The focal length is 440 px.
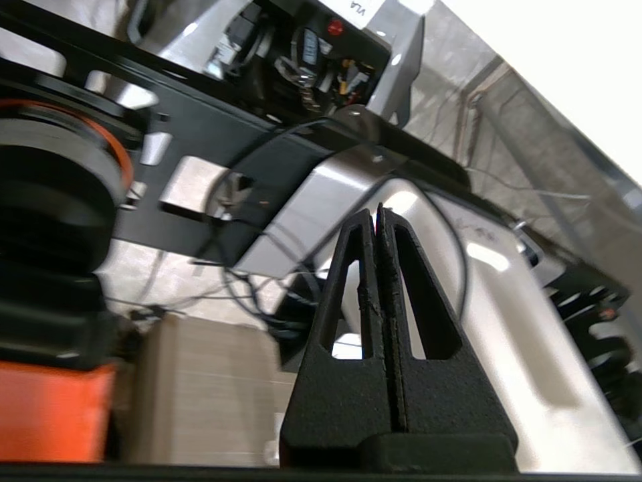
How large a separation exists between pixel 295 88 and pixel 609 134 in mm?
764

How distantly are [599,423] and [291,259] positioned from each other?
0.900 ft

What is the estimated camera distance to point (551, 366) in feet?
1.022

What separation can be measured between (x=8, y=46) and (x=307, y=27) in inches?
27.54

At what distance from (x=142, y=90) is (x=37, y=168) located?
79 mm

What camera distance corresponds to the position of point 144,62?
26.5 centimetres

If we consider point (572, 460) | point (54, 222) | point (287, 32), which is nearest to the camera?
point (54, 222)

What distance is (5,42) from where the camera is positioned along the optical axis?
9.36 inches

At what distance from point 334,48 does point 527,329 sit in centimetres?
73.0

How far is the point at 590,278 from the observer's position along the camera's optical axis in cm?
53.3

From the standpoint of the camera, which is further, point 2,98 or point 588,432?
point 588,432

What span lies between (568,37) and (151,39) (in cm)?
75.5

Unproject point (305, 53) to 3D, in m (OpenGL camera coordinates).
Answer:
(-0.031, 0.379, -0.889)

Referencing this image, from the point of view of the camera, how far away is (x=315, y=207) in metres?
0.364

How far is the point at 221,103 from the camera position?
0.943ft

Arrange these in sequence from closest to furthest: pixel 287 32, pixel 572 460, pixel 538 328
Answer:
pixel 572 460
pixel 538 328
pixel 287 32

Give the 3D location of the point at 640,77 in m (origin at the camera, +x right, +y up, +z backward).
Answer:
(0.181, 0.093, -0.239)

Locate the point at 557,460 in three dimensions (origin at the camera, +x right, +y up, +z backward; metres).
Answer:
(0.141, -0.131, -0.251)

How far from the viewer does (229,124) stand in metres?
0.296

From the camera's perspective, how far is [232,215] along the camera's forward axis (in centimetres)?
36.0

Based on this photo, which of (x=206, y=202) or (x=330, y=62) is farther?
(x=330, y=62)

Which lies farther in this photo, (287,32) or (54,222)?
(287,32)

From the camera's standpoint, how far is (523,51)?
212 millimetres
